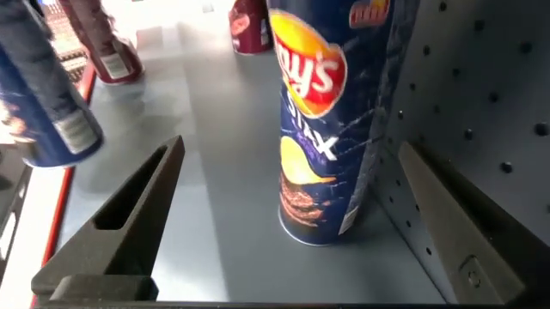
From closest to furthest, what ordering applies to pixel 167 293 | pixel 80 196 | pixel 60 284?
1. pixel 60 284
2. pixel 167 293
3. pixel 80 196

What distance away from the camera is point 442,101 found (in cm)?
16.4

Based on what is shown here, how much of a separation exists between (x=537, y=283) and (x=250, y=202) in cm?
23.0

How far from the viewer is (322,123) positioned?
0.142 metres

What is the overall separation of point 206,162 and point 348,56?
23.0cm

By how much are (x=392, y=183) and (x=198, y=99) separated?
0.889 feet

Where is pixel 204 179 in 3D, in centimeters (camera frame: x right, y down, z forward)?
(-7.2, 2.7, 29.6)

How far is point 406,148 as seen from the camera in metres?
0.116

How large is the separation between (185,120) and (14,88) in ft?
0.578

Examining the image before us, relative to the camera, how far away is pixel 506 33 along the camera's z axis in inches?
4.72

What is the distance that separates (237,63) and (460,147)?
1.153 feet

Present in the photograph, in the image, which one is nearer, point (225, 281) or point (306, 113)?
point (306, 113)

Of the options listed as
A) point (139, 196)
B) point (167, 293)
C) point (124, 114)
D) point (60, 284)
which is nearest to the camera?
point (60, 284)

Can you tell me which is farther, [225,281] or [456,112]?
[225,281]

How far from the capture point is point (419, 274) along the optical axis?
22.3cm

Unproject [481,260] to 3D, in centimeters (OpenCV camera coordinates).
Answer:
(5.5, 2.8, 7.4)

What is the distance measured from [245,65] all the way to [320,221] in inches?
11.92

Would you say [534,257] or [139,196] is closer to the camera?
[534,257]

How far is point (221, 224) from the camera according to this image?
0.263 metres

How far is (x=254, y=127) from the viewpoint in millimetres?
343

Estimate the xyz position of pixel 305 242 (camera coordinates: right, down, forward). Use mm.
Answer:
(27, 76, 241)

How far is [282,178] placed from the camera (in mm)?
213

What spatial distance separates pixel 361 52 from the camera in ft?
0.370
